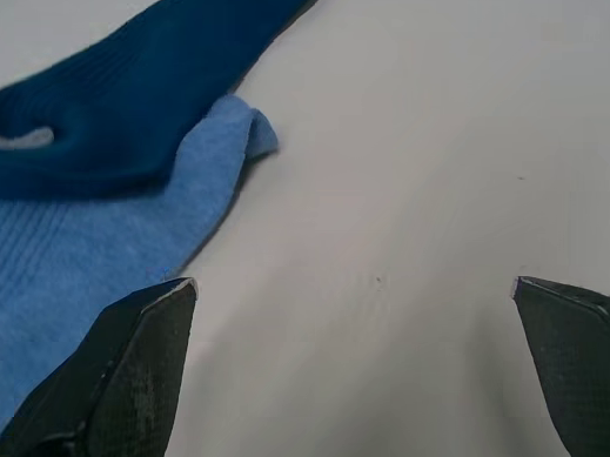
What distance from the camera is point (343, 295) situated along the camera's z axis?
14.3cm

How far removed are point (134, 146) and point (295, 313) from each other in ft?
0.318

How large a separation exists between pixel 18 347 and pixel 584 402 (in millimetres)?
155

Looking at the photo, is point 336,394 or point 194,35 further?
point 194,35

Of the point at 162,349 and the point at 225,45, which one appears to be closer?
the point at 162,349

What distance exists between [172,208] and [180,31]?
0.103 m

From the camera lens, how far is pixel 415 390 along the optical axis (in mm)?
120

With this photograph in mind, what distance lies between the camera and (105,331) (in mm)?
69

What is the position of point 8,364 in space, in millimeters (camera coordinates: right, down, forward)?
(-91, 42, 142)

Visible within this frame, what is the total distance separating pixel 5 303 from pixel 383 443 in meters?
0.129

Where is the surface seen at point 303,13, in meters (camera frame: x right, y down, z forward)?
(-0.001, -0.113, 0.246)

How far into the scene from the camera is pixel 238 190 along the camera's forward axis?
181 mm

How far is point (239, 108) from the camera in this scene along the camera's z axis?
19.3 centimetres

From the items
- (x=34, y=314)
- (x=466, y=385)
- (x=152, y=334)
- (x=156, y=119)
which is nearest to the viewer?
(x=152, y=334)

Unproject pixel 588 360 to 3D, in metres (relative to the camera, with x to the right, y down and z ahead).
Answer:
(0.046, 0.021, 0.072)

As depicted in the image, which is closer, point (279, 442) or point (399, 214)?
point (279, 442)

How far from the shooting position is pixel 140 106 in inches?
7.89

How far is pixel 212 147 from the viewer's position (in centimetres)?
17.8

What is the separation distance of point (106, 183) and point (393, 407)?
12.2cm

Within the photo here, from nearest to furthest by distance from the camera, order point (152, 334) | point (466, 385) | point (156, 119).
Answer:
1. point (152, 334)
2. point (466, 385)
3. point (156, 119)

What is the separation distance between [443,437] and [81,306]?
0.391ft

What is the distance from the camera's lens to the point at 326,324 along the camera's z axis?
13.9 cm

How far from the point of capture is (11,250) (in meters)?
0.157
